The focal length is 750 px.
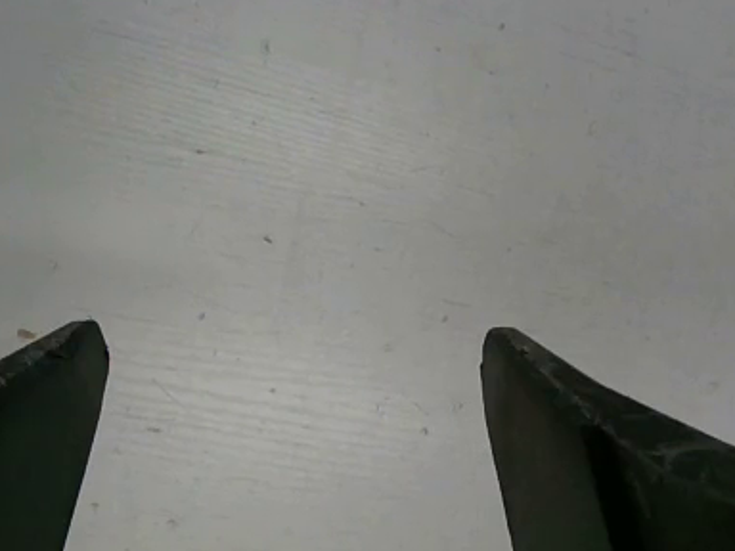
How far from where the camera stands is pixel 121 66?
0.950 feet

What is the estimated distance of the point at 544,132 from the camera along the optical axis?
0.36 metres

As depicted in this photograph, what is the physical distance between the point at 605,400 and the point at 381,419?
258 mm

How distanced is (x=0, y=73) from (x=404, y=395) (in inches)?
8.75

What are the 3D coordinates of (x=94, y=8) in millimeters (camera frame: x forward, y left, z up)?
(283, 106, 104)

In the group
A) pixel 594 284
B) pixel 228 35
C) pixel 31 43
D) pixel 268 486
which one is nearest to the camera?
pixel 31 43

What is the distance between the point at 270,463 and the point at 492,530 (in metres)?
0.13

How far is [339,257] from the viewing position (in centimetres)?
33.6

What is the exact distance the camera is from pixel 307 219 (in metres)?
0.33

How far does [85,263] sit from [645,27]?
11.33 inches

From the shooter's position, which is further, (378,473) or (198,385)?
(378,473)

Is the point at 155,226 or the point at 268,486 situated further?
the point at 268,486

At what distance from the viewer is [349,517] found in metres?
0.36

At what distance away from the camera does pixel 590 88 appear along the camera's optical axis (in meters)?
0.37

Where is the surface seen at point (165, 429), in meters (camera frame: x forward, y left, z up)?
(0.320, 0.087, -0.066)

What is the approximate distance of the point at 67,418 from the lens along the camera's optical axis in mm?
130

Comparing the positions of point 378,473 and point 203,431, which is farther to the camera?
point 378,473

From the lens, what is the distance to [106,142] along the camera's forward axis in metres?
0.29

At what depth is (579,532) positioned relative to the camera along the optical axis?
0.319 ft

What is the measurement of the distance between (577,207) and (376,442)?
0.15m

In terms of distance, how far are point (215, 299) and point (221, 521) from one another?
0.10 meters

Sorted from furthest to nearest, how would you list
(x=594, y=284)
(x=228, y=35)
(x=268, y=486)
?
(x=594, y=284) > (x=268, y=486) > (x=228, y=35)

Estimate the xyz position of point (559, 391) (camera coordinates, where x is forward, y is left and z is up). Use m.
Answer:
(0.107, -0.027, -0.016)
